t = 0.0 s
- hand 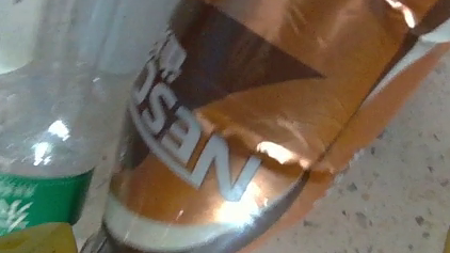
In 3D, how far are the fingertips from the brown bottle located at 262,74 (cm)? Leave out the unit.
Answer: 4.2
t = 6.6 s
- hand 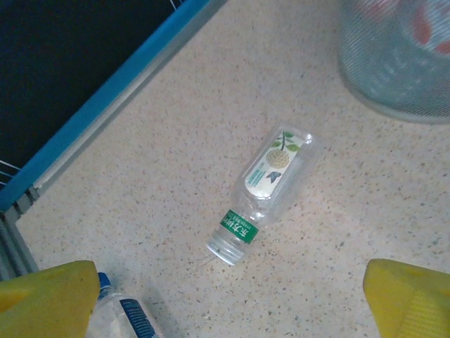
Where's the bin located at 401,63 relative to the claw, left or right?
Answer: right
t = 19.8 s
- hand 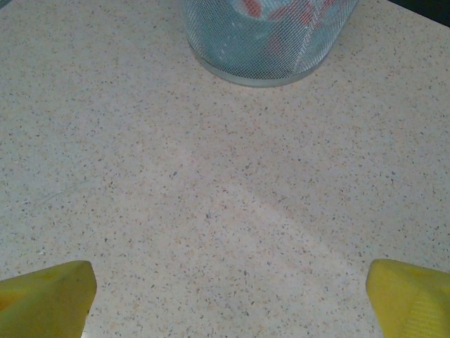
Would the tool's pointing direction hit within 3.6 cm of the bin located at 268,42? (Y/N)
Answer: N.
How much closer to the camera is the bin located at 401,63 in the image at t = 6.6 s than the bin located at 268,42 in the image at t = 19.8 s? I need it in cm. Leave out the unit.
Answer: 5.3
